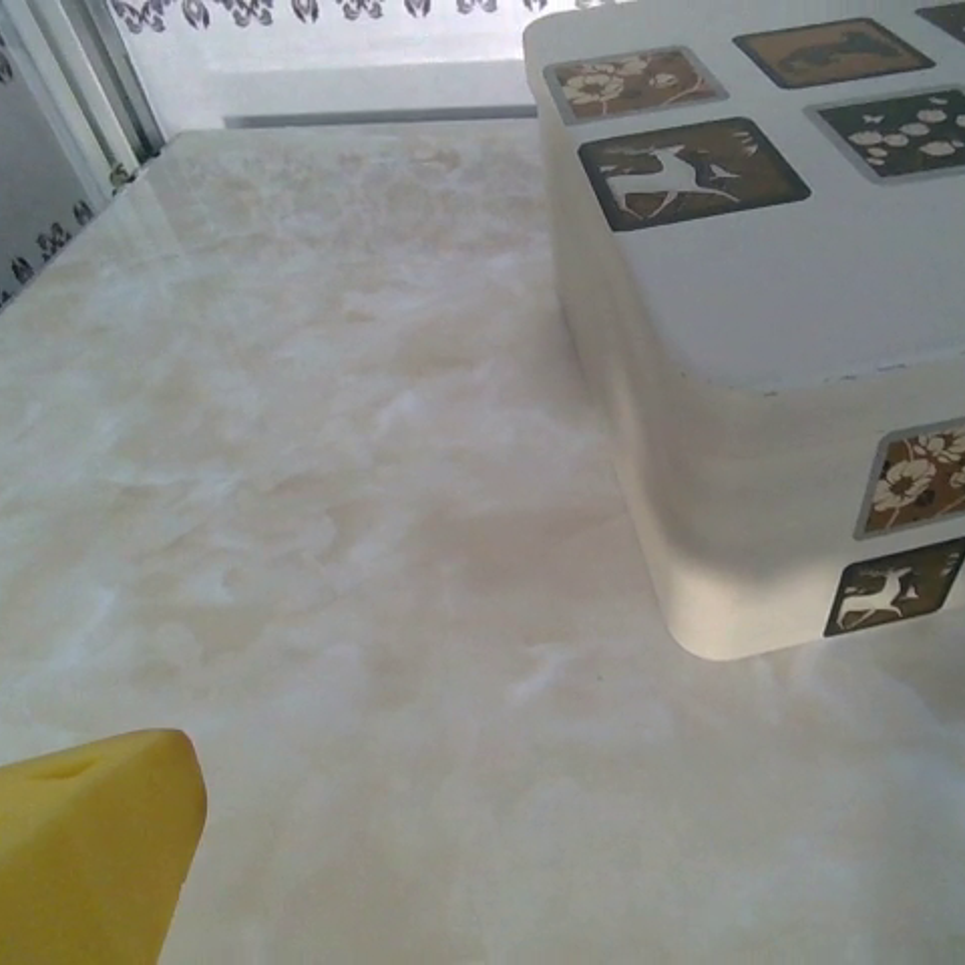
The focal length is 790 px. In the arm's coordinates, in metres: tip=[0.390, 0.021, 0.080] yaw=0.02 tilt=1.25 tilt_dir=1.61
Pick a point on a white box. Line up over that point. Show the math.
White box: at (899, 262)
Going straight down, the gripper lands at: (603, 947)
Gap right in the picture ≈ 0.053 m
Gap up in the picture ≈ 0.080 m
Picture right, in the arm's axes = (cos(yaw), sin(yaw)) = (cos(0.02), sin(0.02)) = (1.000, 0.020)
Picture up, in the arm's axes = (-sin(yaw), cos(yaw)) = (-0.020, 1.000)
Move = gap right × picture right + gap up × picture up = 0.053 × (1.000, 0.020) + 0.080 × (-0.020, 1.000) = (0.051, 0.081) m
New position = tip + move = (0.390, 0.021) + (0.051, 0.081) = (0.441, 0.102) m
Distance to move = √(0.051² + 0.081²) = 0.096 m
Already lined up (within 0.02 m)? 0.096 ≥ 0.02, so no
